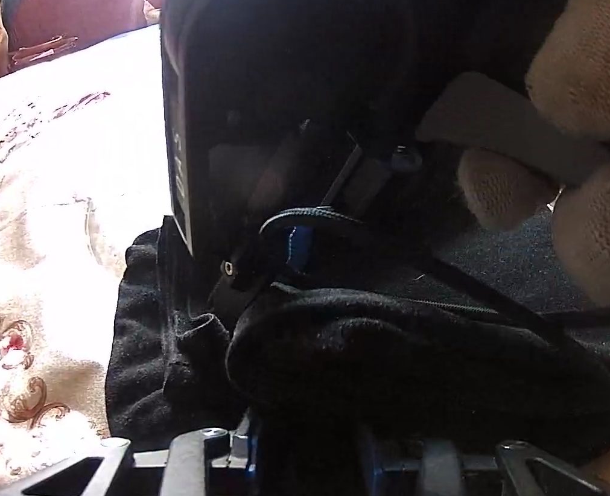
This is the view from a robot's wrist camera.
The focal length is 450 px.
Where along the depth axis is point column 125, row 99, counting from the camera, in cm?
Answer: 51.9cm
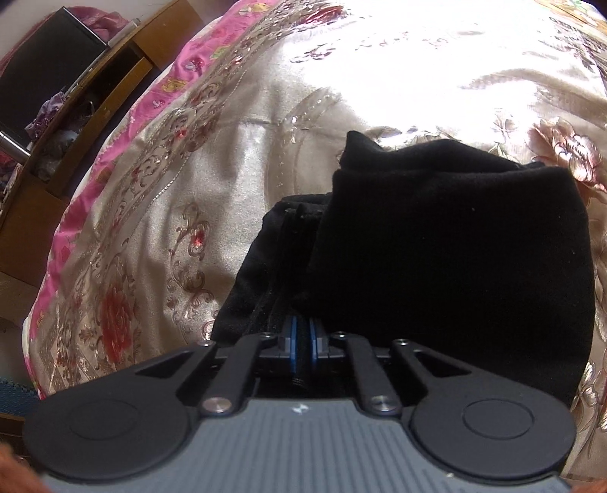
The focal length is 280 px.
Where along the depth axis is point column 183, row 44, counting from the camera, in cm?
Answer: 87.4cm
